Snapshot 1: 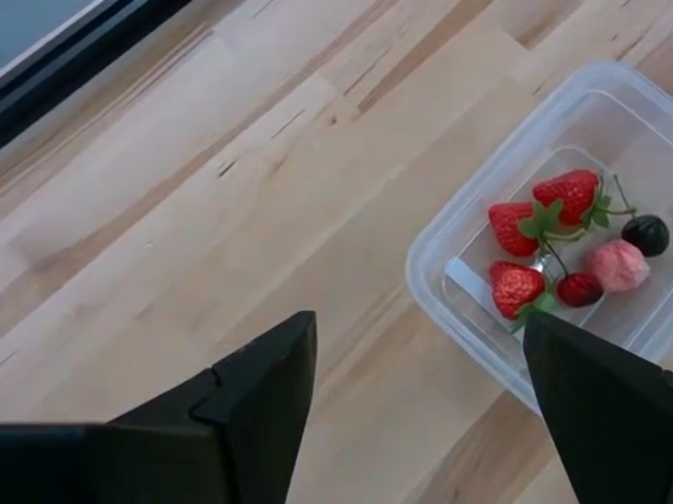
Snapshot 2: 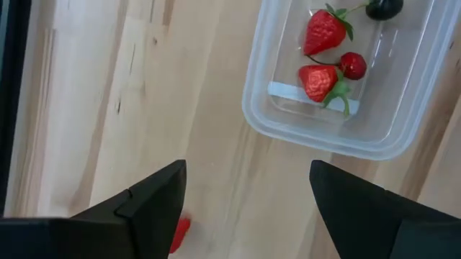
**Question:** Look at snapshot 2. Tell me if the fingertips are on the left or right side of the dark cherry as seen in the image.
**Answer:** left

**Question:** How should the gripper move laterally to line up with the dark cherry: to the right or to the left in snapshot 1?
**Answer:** right

